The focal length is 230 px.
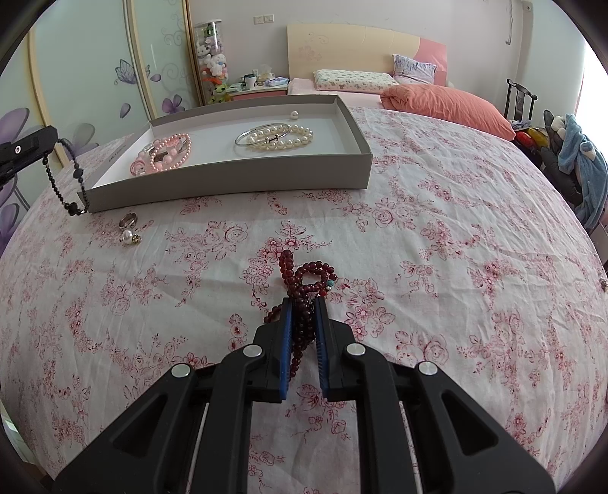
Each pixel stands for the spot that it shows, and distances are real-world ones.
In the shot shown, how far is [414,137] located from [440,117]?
871 mm

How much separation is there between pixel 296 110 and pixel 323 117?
0.044 m

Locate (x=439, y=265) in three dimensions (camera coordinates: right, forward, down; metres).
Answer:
(0.095, 0.143, 0.013)

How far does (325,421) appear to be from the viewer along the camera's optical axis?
8.9 cm

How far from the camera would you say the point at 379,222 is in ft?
0.561

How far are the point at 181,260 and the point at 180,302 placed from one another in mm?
34

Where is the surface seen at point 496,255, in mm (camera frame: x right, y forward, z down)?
(160, 146, 7)

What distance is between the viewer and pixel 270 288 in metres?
0.138

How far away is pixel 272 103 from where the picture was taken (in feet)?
1.011

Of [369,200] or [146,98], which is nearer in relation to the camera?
[369,200]

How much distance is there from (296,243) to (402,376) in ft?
0.367

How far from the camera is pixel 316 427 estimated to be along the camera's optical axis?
3.44 inches

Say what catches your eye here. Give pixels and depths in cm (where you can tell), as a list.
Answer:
- pearl earring [128, 238]: 15.9 cm
- dark red bead bracelet [304, 281]
- black bracelet [70, 179]
- silver ring [127, 219]
- small pearl [293, 114]: 29.9 cm

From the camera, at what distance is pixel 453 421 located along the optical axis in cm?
4.4

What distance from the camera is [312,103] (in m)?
0.308

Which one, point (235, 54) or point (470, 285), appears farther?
point (235, 54)

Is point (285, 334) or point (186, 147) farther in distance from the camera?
point (186, 147)

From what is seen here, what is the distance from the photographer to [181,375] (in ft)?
0.192
